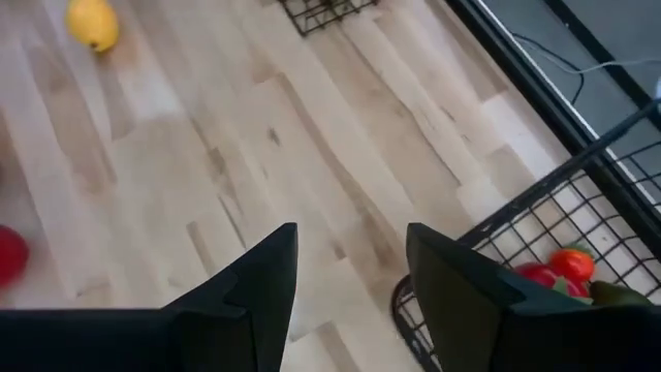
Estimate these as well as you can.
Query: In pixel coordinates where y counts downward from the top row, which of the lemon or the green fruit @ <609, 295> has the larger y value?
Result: the green fruit
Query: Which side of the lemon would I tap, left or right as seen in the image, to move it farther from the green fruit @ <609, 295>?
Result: right
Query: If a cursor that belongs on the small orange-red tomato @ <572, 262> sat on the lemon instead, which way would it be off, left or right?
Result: left
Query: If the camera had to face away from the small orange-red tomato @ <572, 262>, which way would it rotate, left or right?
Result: left
